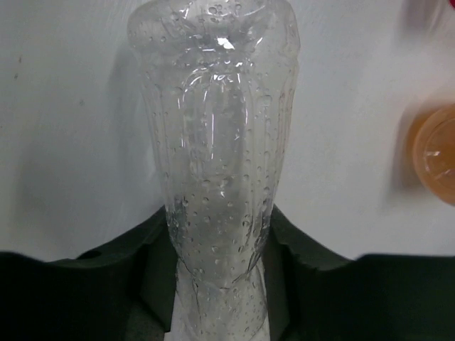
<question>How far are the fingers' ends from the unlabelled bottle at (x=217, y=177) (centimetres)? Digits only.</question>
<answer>4.4</answer>
